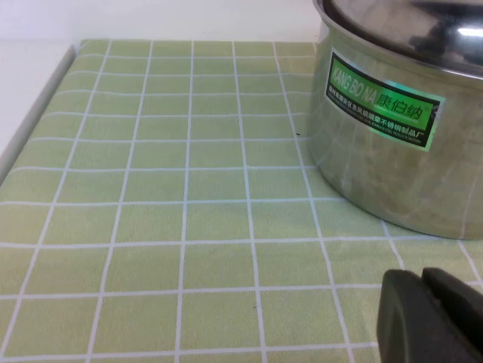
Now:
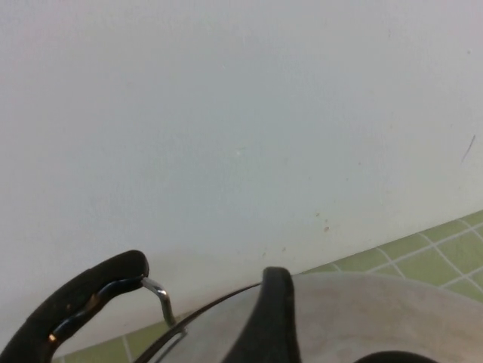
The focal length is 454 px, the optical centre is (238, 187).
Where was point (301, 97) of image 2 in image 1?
out of view
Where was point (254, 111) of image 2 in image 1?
out of view
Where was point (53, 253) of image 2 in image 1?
out of view
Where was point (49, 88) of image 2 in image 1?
out of view
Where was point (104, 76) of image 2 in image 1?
out of view
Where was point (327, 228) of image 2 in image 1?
out of view
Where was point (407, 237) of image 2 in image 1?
out of view
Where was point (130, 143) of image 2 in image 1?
out of view
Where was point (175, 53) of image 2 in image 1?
out of view
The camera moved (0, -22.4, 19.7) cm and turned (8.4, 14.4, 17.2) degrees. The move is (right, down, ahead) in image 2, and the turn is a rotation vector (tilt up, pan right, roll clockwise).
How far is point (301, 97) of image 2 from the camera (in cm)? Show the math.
Same point in image 1: out of view, so can't triangulate
Estimated depth: about 32.8 cm
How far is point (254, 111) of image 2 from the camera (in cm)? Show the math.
Same point in image 1: out of view, so can't triangulate
Estimated depth: about 32.0 cm
